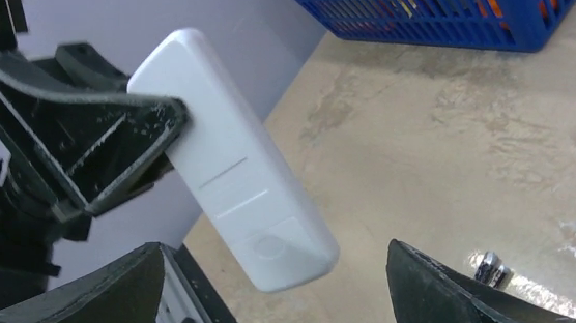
Input: How far must I translate sideways so my jaws align with the white remote located at (229, 162)?
A) right by 0.021 m
B) left by 0.021 m
Output: B
Input: Along the approach direction, how far must the gripper still advance to reach the white remote located at (229, 162)?
A) 0.054 m
B) 0.095 m
C) 0.031 m
Output: A
